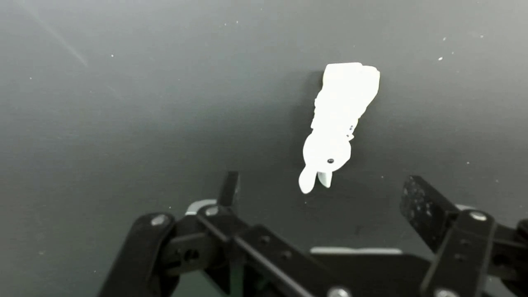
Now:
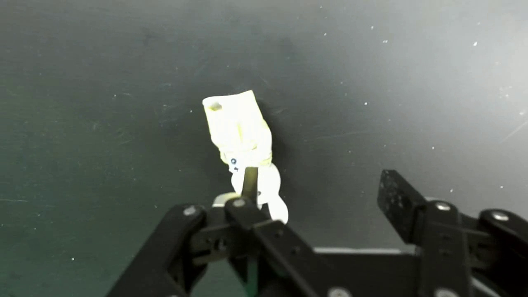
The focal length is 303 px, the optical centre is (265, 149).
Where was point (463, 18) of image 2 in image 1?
out of view
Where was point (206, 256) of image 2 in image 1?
on the gripper
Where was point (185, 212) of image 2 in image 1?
on the gripper
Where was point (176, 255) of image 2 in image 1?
on the gripper
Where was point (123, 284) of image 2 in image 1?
on the gripper
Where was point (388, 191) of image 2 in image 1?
on the gripper
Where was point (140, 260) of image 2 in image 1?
on the gripper
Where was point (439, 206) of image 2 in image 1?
on the gripper
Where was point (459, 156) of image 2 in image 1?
out of view
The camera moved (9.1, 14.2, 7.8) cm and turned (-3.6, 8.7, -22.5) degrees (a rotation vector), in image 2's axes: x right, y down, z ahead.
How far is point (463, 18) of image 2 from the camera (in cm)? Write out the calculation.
In image 1: out of view, so can't triangulate
Estimated depth ≈ 18.2 cm
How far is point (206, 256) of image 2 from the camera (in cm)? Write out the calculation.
In image 1: it moves with the camera, so can't triangulate
Estimated depth ≈ 11.5 cm
